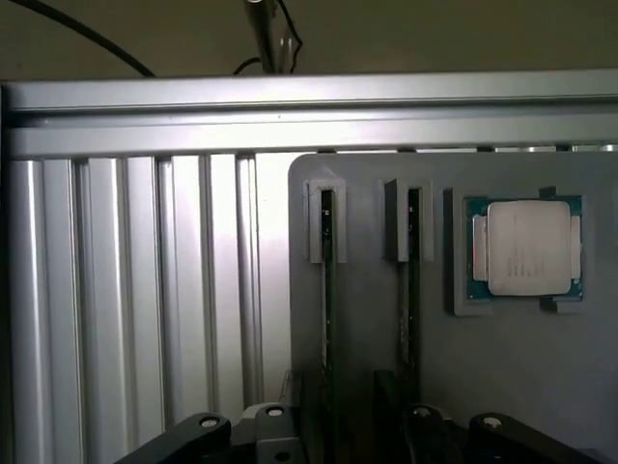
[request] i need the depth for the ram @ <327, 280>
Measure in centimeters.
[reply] 16.6 cm
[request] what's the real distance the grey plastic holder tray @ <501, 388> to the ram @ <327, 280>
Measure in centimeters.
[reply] 10.1 cm
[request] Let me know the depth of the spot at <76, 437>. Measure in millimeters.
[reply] 187 mm
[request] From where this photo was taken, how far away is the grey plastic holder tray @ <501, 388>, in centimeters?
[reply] 18.0 cm
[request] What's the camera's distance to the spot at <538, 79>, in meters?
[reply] 0.189 m
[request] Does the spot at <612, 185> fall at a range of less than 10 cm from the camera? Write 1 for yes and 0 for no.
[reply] 0
